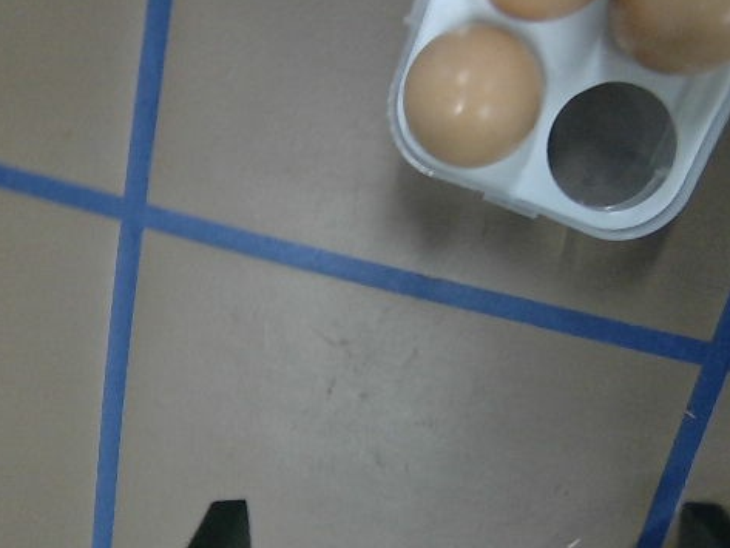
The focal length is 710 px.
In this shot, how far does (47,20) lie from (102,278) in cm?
10.4

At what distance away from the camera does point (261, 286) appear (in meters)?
0.30

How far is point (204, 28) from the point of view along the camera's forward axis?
27.5 cm

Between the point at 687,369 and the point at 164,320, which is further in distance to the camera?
the point at 164,320

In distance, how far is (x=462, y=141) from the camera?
21.1 centimetres

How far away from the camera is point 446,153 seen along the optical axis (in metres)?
0.22

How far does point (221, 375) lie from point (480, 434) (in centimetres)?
11.4

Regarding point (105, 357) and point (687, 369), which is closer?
point (687, 369)

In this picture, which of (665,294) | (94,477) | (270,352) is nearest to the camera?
(665,294)

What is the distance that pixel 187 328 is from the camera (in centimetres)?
30.7

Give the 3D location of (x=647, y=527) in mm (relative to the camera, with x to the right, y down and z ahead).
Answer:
(119, 106, 293)

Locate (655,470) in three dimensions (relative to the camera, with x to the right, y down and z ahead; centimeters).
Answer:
(11.9, 8.0, 28.7)

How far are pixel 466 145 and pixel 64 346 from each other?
0.21m

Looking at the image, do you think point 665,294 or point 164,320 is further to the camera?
point 164,320

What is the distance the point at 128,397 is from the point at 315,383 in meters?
0.09

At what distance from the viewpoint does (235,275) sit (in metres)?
0.30

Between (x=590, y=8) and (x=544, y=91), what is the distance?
0.03m

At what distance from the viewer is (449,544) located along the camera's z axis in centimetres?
31.1

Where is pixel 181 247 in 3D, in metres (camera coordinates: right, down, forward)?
(-0.076, -0.011, 0.298)

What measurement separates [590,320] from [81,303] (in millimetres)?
214

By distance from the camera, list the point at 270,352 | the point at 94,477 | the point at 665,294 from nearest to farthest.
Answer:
the point at 665,294
the point at 270,352
the point at 94,477

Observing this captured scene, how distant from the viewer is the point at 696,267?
0.26 metres

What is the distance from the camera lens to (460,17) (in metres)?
0.22
